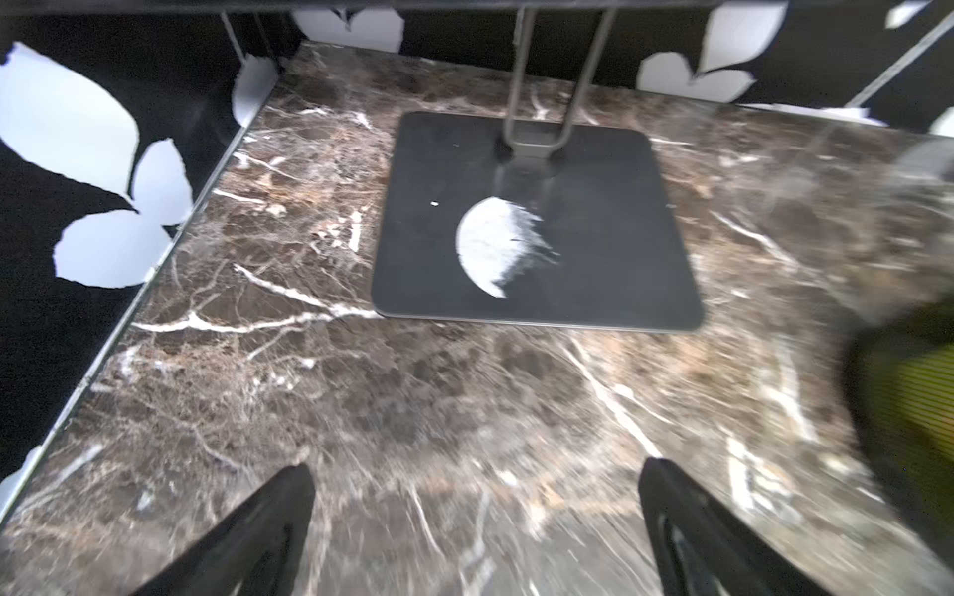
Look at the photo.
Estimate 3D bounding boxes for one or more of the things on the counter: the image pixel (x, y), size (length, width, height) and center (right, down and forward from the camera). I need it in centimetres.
- black metal stand: [510, 220]; [29.0, 24.9, 1.9]; [4.9, -11.3, 31.2] cm

